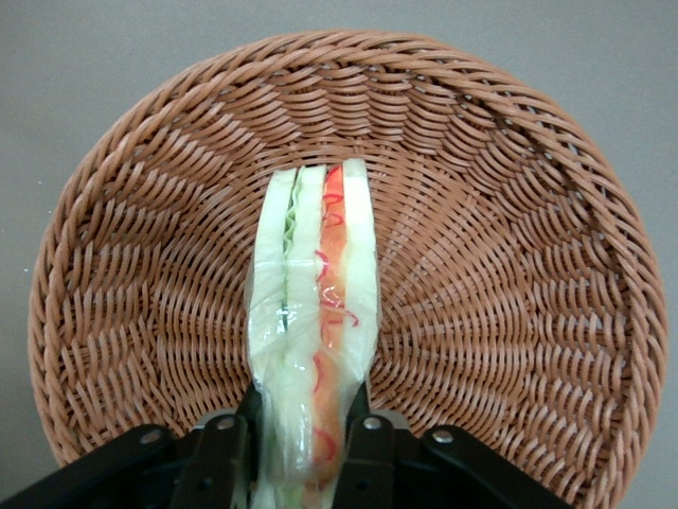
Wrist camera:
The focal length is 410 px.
Where along the depth axis is the round reddish-brown wicker basket at (509, 212), counting from the camera? No need to be exact. Answer: Around 22 centimeters.
What's the distance from my viewpoint to point (541, 88)? No need to be exact. Answer: Somewhere near 23 centimeters.
Need depth of point (590, 218) from the camera. No need to be exact. Answer: Roughly 18 centimeters from the viewpoint.
What's nearer the camera in this picture, point (395, 381) or point (153, 487)? Answer: It looks like point (153, 487) is nearer.
What is the depth value of point (637, 189)? No need to be exact. Answer: Point (637, 189) sits about 23 centimeters away.
Let me know the depth of point (306, 153). No need to be exact. Answer: Its depth is about 22 centimeters.
If I drew a straight line from point (637, 189) to the round reddish-brown wicker basket at (509, 212), how long would it be? No need to be exact. Answer: Approximately 8 centimeters.
How far is point (306, 164) from where the picture was taken? No need to be exact. Answer: About 22 centimeters from the camera.
